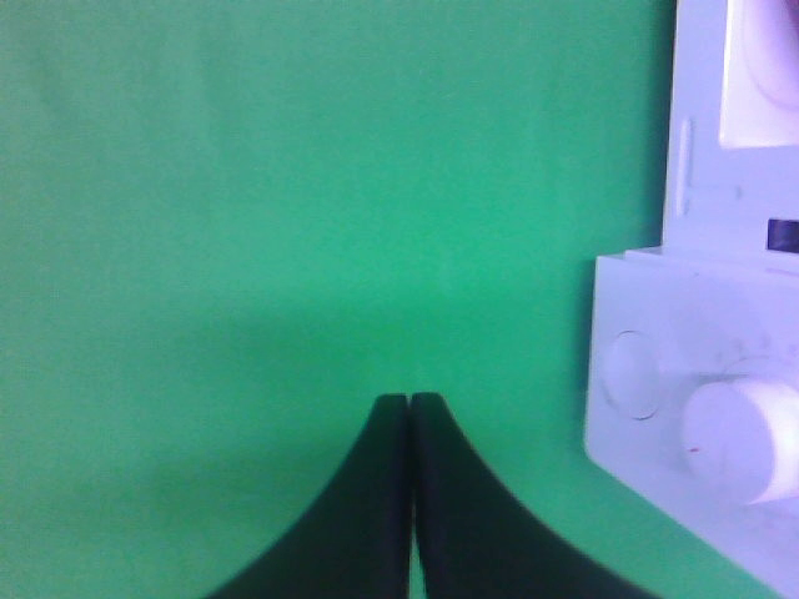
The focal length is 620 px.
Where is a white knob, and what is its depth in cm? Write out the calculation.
Location: (739, 439)
Edge pixels: (739, 378), (739, 502)
Size in pixels = 502 - 378 = 124 px
Physical size: about 3.6 cm
Depth = focal length * physical size / size in pixels = 620 * 3.6 / 124 = 18.0 cm
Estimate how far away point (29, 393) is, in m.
0.221
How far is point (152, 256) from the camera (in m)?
0.223
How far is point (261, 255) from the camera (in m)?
0.235
